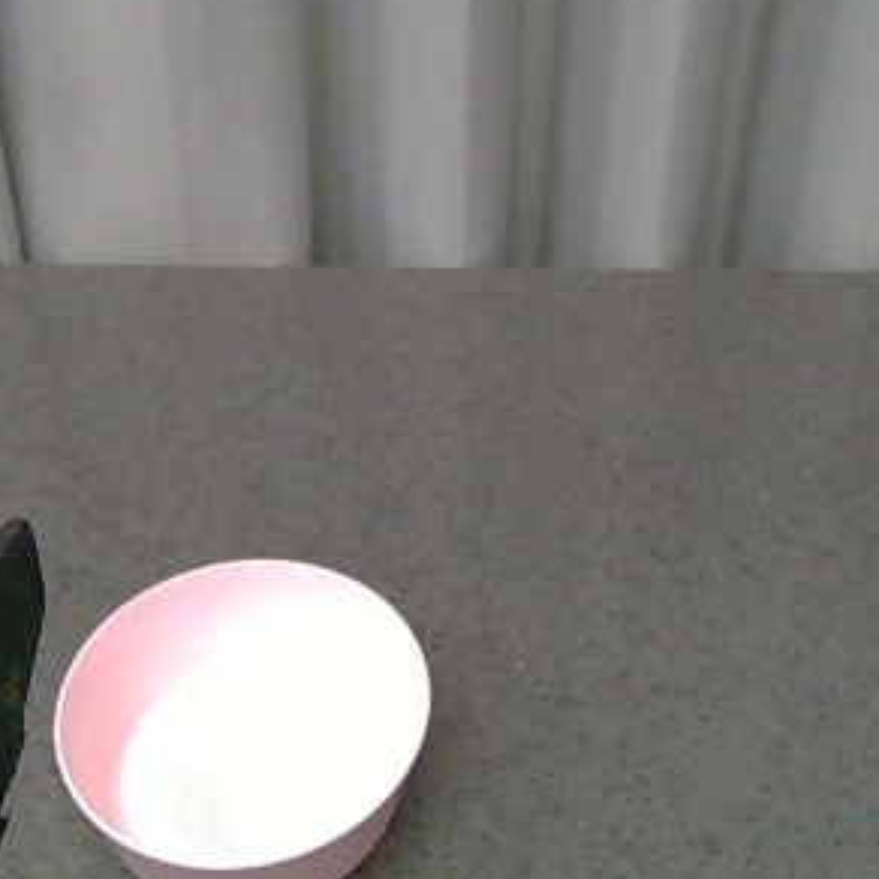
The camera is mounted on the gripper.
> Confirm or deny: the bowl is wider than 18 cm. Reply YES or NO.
NO
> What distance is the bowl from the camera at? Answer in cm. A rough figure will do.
roughly 44 cm
